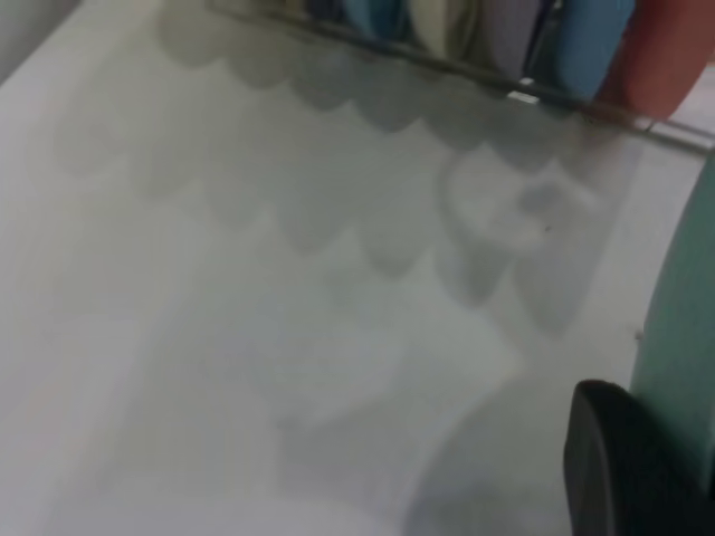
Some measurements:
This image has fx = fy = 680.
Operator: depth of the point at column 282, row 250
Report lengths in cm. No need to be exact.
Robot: 32 cm
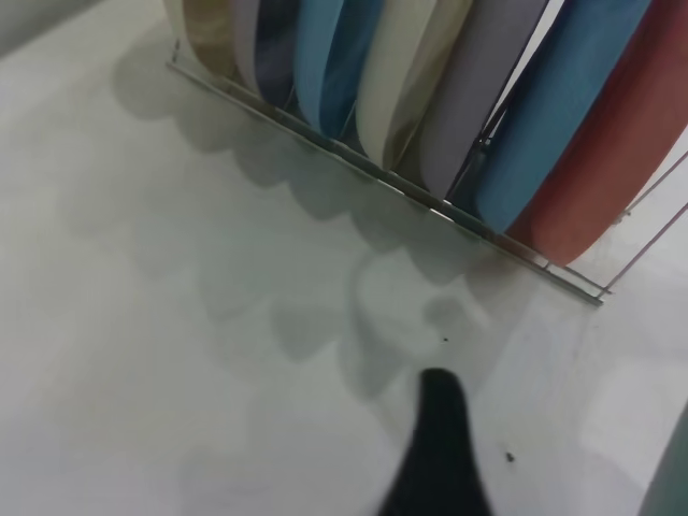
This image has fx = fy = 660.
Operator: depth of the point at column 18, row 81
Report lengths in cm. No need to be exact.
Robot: 35 cm
